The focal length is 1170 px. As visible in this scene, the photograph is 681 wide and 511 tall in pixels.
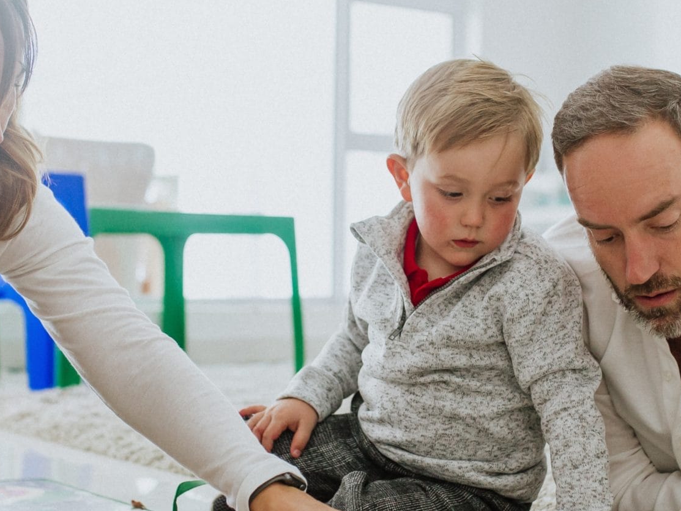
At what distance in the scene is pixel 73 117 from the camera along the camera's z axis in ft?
16.8

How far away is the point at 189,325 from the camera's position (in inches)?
209

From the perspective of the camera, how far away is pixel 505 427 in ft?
5.05

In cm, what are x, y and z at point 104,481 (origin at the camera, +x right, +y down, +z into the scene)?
(-43, 41, 218)

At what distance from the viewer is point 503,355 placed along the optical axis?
1.53m

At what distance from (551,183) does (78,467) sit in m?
3.60

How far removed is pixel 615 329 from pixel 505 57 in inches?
188

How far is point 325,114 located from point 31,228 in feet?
14.5

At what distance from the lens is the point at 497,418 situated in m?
1.54

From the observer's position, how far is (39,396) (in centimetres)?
344

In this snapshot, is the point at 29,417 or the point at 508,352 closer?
the point at 508,352

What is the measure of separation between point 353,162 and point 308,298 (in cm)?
73

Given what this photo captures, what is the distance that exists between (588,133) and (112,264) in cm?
311

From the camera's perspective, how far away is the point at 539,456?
159cm

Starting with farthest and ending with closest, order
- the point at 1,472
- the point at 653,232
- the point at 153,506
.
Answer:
the point at 1,472, the point at 153,506, the point at 653,232

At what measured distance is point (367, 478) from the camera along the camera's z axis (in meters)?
1.58

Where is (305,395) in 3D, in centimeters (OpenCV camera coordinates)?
(-5, 21, 173)

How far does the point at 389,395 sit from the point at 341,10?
14.6 feet

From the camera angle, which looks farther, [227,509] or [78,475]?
[78,475]

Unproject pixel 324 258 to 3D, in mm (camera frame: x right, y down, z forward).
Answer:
(-76, 15, 5873)

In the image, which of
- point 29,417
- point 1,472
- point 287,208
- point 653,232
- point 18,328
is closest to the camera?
point 653,232

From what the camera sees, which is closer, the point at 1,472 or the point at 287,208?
the point at 1,472

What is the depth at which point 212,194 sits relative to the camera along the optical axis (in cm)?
550
